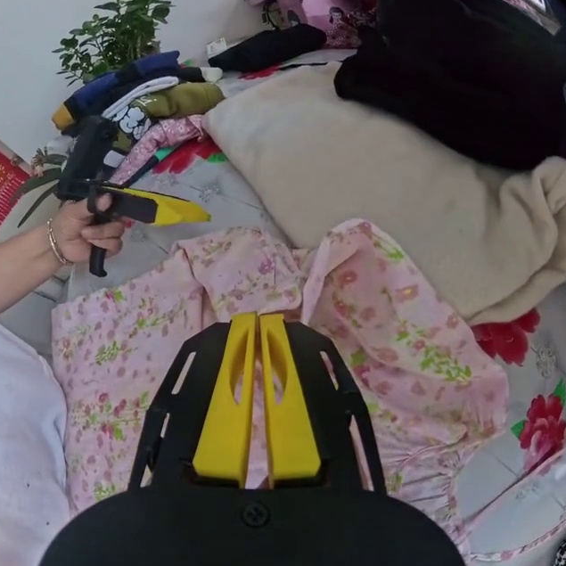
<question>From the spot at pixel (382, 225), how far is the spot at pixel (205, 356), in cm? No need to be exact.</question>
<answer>around 24 centimetres</answer>
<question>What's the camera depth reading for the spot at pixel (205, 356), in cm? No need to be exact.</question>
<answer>around 9 centimetres</answer>
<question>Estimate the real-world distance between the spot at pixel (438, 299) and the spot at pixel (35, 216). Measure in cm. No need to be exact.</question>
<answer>around 185 centimetres</answer>
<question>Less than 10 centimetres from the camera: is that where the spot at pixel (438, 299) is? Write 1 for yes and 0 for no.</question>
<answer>0</answer>
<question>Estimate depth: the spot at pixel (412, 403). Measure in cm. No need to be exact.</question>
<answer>around 20 centimetres</answer>
